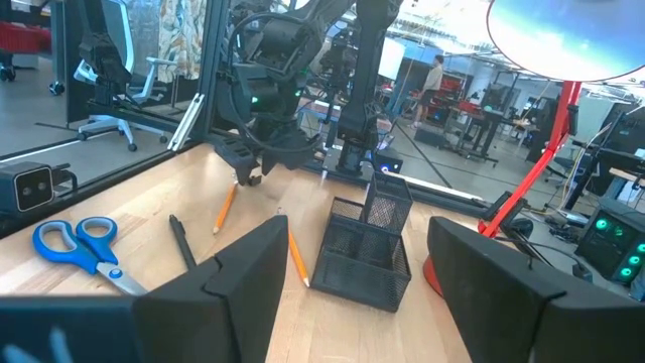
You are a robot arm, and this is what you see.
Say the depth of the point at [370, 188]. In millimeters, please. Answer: 509 mm
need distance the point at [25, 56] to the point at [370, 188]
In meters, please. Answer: 4.805 m
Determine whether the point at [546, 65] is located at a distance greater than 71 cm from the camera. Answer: nope
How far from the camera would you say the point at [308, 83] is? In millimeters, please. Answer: 504 mm
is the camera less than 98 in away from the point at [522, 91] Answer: nope
